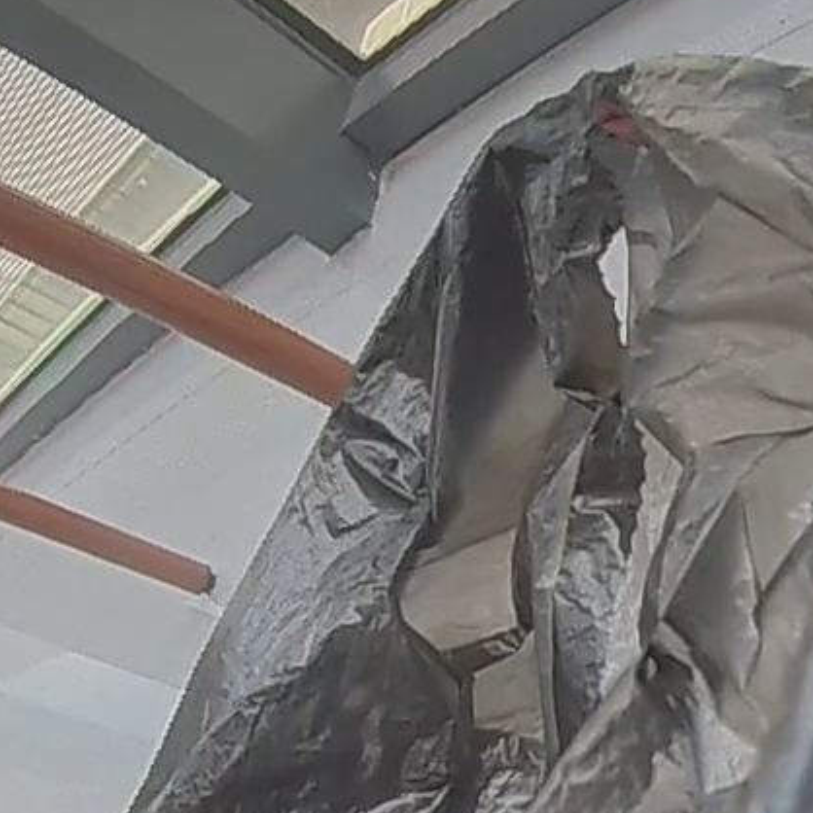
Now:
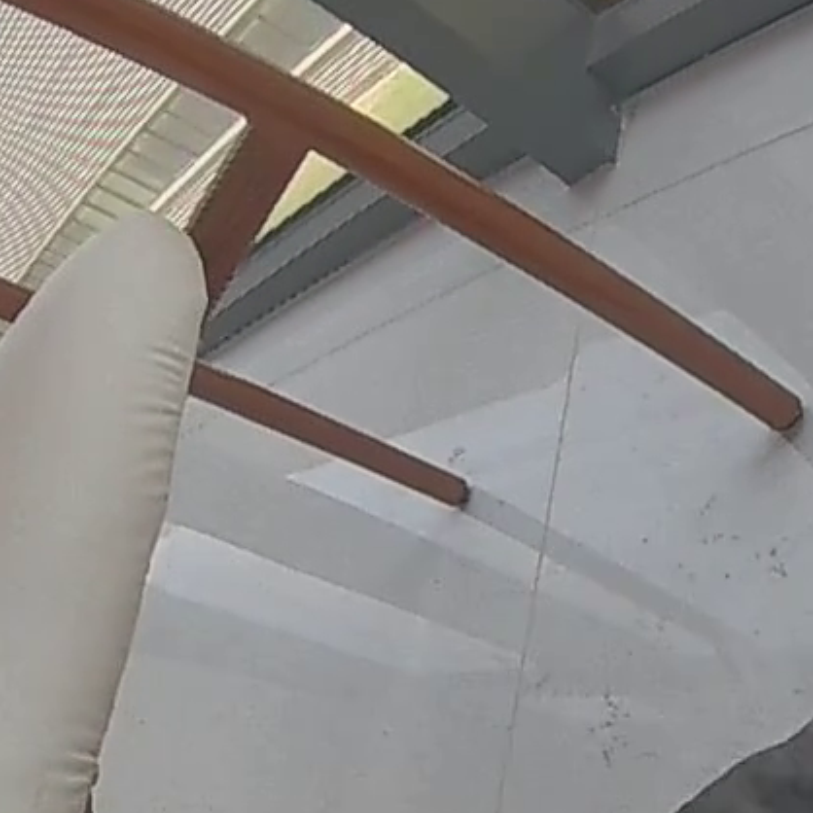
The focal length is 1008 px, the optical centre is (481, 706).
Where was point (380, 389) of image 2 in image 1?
[147, 486]
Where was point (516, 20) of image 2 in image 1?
[259, 85]
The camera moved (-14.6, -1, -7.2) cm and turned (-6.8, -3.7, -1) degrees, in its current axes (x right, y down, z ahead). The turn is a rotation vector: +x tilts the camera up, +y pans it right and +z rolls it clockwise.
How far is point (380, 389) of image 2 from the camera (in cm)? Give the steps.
Same point in image 1: (147, 486)
Lens distortion: too large to triangulate
Estimated depth ~ 99.9 cm
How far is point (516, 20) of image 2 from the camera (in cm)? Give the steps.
Same point in image 1: (259, 85)
Lens distortion: too large to triangulate
Estimated depth ~ 71.2 cm
